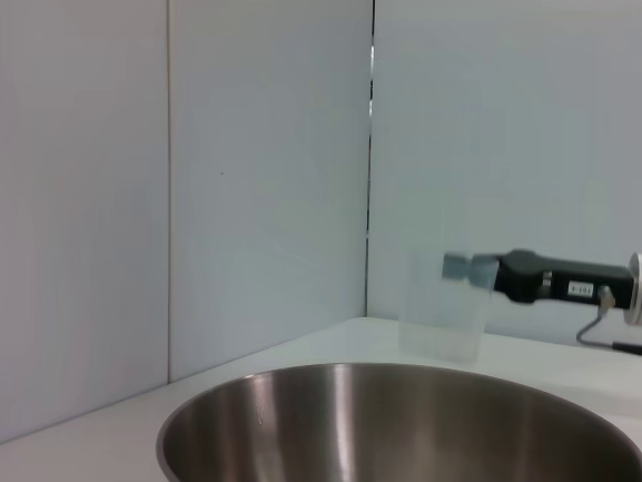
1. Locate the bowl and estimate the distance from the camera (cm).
(401, 426), 41.0 cm
